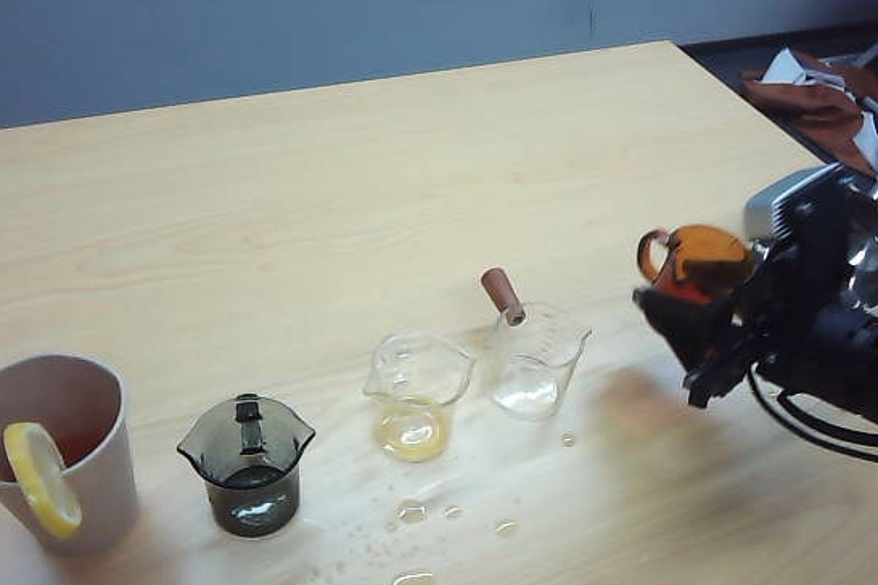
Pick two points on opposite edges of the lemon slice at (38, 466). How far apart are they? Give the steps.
Physical span ≈ 5.1 cm
Opposite edges: (19, 423), (70, 536)
Span in the image = sqrt((70 - 19)^2 + (536 - 423)^2) = 124 px
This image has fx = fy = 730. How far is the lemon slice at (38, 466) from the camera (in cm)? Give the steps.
Depth = focal length * physical span / span in the image = 730 * 5.1 / 124 = 30.0 cm
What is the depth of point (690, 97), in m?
0.841
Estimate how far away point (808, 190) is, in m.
0.394
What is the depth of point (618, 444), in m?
0.498
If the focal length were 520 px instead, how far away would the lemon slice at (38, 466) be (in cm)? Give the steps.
Depth = focal length * physical span / span in the image = 520 * 5.1 / 124 = 21.4 cm
